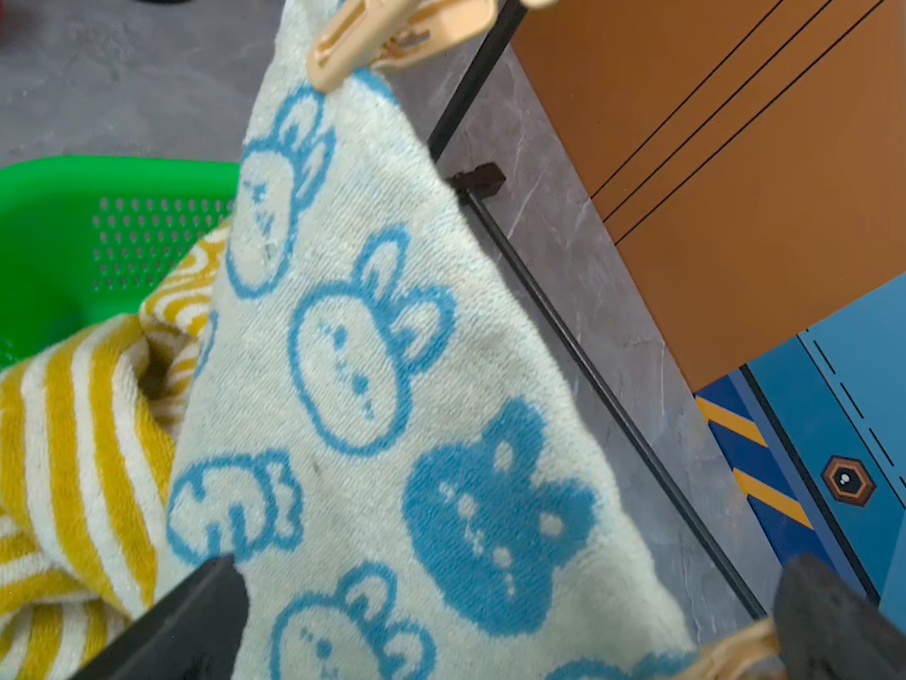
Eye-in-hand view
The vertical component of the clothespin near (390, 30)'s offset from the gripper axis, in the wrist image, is 3.0 inches up.
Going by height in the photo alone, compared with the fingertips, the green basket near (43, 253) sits higher.
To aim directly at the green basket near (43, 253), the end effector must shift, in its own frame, down.
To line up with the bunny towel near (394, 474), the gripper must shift left.
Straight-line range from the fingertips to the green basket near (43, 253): 13.1 inches.
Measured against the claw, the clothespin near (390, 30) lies left.
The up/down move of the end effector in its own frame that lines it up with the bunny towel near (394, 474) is 1.3 inches down.
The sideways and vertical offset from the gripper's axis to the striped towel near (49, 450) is 6.8 inches left and 2.2 inches down.
